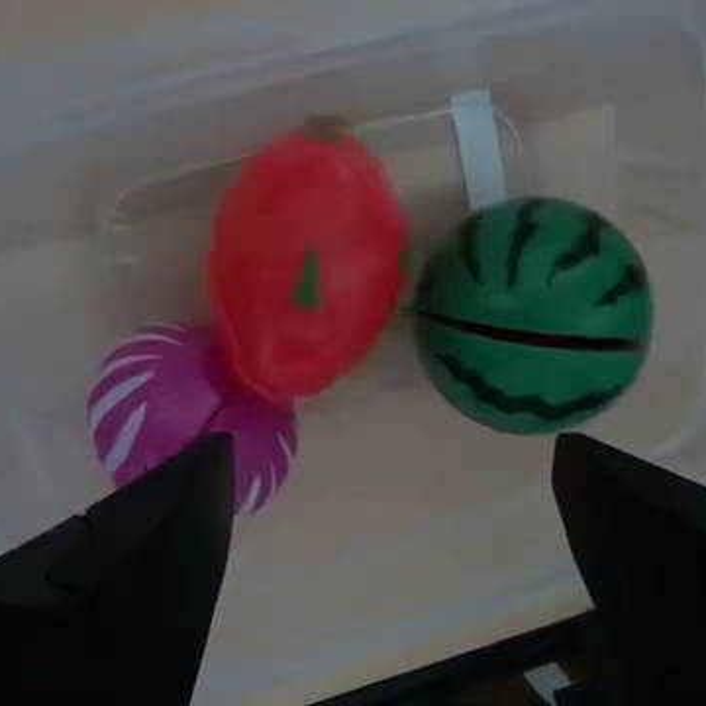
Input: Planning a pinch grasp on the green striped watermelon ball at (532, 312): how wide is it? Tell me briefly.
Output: Close to 59 mm.
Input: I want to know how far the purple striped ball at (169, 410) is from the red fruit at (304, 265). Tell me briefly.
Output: Close to 49 mm.
